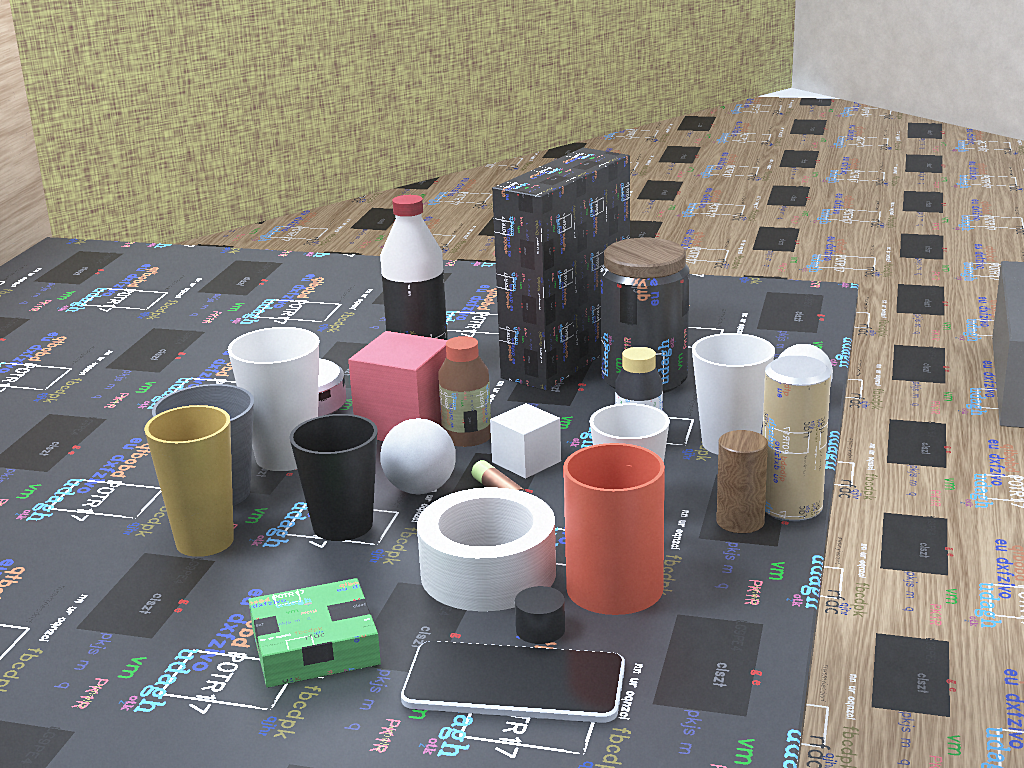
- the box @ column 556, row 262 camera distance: 1.43 m.
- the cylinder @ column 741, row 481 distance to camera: 1.19 m.
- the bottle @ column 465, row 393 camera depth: 1.35 m.
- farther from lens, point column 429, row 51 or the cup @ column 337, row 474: Point column 429, row 51.
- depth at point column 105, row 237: 4.15 m.
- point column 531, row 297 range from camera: 1.44 m.
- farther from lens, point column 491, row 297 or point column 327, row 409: Point column 491, row 297.
